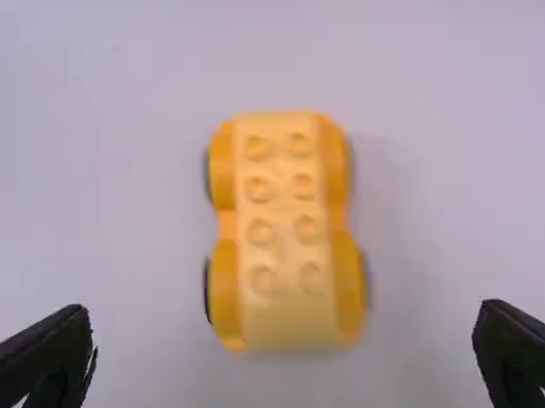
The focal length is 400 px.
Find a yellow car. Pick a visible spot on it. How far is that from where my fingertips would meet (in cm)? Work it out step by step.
Where the fingertips would meet: at (285, 325), depth ≈ 9.5 cm
Yellow car: at (289, 236), depth ≈ 14.1 cm
Ahead = object depth − fingertip depth = 14.1 − 9.5 = 4.6 cm
Right of the fingertips ≈ 0.2 cm
Down from the fingertips ≈ -1.4 cm
Distance = √(ahead² + right² + down²) = √(4.6² + 0.2² + (-1.4)²) = 4.8 cm
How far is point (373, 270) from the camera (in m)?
0.17
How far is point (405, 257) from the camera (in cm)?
17.3
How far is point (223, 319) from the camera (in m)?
0.14
